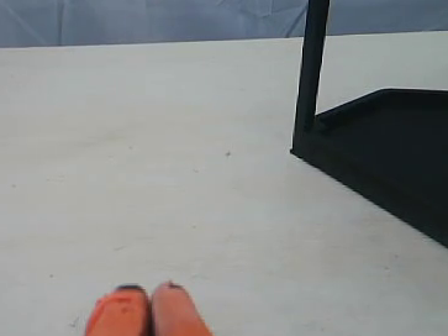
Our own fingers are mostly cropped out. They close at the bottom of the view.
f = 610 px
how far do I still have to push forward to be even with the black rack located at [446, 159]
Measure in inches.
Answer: 13.5 inches
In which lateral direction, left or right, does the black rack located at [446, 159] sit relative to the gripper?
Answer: right
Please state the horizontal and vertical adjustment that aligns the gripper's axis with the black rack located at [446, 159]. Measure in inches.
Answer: right: 9.1 inches, then down: 3.5 inches
